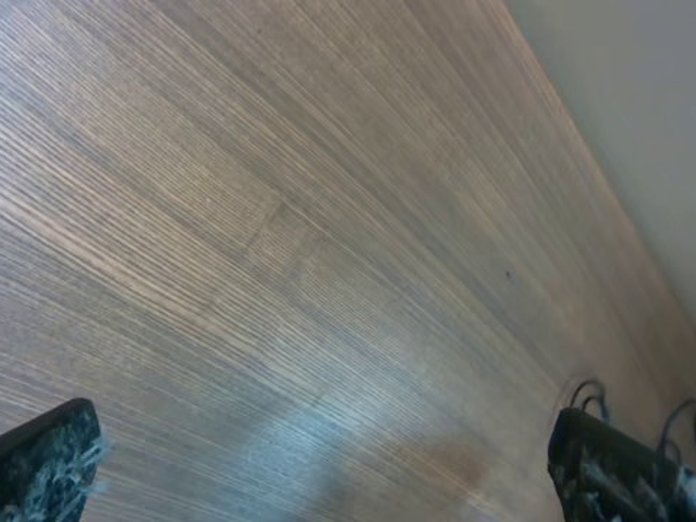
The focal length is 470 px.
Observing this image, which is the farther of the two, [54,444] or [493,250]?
[493,250]

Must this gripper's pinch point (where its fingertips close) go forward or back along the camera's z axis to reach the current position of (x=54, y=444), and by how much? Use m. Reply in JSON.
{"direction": "back", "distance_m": 0.017}

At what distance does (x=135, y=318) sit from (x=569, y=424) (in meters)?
0.225

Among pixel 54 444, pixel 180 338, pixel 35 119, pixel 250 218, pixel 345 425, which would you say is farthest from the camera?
pixel 345 425

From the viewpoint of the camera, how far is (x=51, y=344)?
0.749 ft

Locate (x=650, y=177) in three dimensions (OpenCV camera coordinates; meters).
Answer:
(0.332, -0.092, 0.524)

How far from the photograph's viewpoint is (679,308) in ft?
2.244

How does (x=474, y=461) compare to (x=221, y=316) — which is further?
(x=474, y=461)

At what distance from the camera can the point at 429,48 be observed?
14.68 inches

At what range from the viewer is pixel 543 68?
18.26 inches

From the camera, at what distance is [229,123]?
279 millimetres

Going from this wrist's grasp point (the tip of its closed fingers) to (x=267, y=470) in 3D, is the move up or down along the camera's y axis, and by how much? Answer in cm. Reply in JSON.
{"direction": "down", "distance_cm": 10.3}

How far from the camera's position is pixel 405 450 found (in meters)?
0.376

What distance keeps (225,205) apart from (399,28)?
0.640ft

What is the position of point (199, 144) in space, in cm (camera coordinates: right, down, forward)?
(-8.6, -6.8, 26.9)

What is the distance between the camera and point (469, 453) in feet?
1.389

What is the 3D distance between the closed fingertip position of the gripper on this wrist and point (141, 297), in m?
0.193

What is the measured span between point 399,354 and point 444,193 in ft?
0.446

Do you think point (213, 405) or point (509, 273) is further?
point (509, 273)

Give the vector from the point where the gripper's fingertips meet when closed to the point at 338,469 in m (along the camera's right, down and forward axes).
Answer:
(-0.003, 0.116, 0.243)

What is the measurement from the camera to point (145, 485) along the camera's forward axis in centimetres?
25.8

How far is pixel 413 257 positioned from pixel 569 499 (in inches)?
11.26

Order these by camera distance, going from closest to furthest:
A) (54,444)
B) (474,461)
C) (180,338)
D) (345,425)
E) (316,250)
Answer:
(54,444), (180,338), (316,250), (345,425), (474,461)

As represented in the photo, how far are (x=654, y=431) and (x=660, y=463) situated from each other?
722 mm

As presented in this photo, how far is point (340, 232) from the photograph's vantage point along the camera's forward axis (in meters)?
0.329

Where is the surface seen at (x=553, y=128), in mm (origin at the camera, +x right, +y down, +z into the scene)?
(206, -133, 477)

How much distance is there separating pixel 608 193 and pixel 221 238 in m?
0.468
